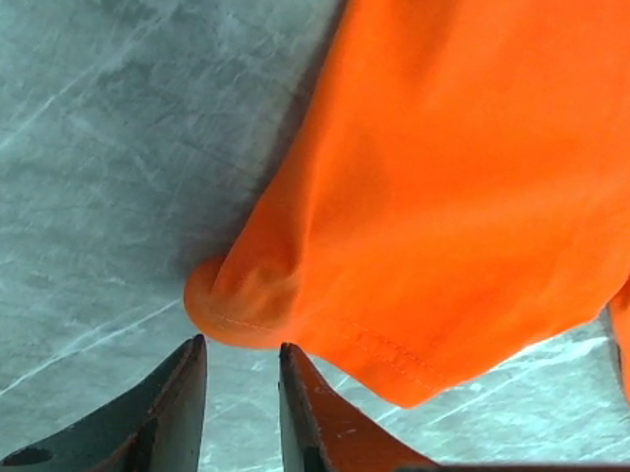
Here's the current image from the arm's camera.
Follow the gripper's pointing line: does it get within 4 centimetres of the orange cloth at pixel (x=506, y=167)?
nope

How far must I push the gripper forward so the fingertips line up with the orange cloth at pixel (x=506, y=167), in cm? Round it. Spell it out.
five centimetres

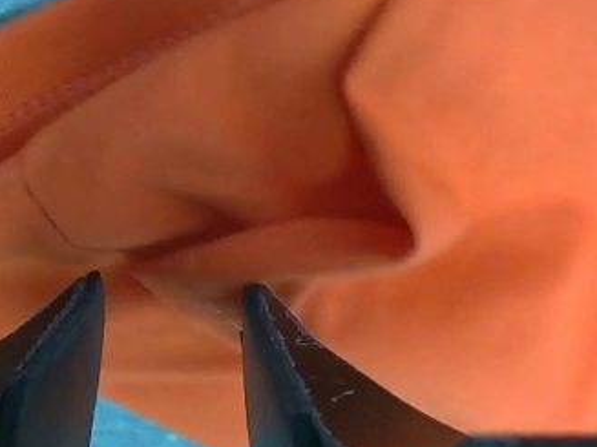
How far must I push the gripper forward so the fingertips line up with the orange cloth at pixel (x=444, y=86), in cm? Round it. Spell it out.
three centimetres

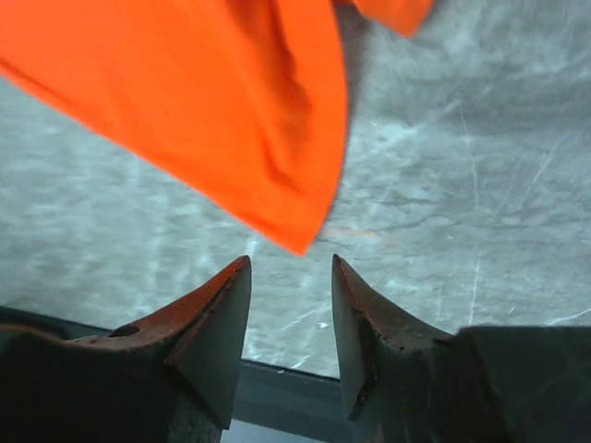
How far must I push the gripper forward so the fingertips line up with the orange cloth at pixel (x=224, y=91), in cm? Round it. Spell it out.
twelve centimetres

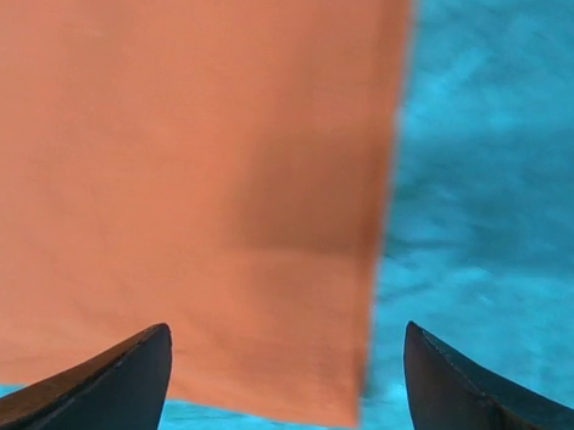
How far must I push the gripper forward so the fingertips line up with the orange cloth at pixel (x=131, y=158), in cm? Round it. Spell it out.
six centimetres

